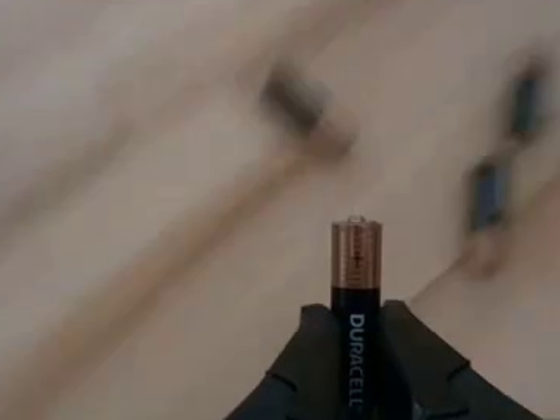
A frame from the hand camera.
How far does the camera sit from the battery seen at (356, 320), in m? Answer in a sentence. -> The battery seen at (356, 320) sits 0.094 metres from the camera.
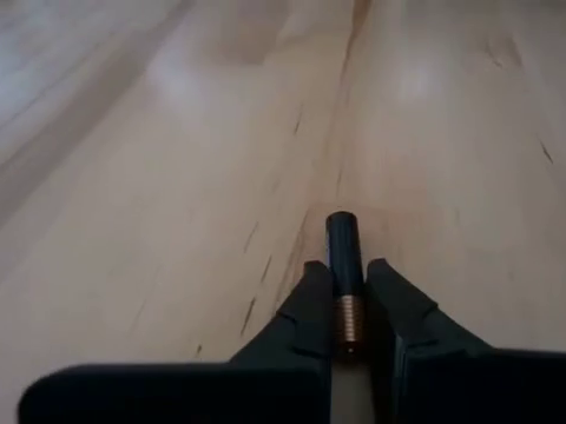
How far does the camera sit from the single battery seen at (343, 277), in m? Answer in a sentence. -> The single battery seen at (343, 277) sits 0.096 metres from the camera.
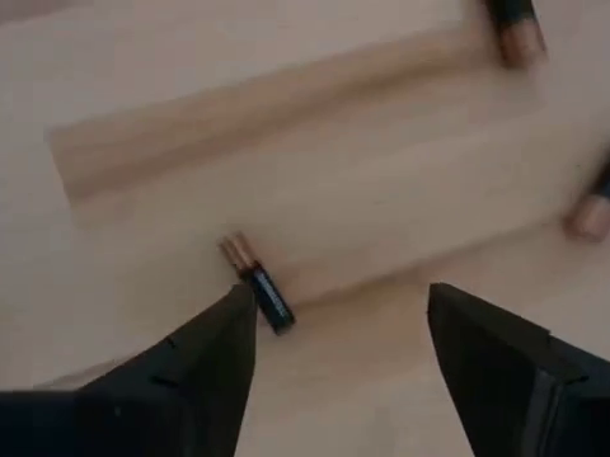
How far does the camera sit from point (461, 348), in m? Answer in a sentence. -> Point (461, 348) sits 0.086 metres from the camera.
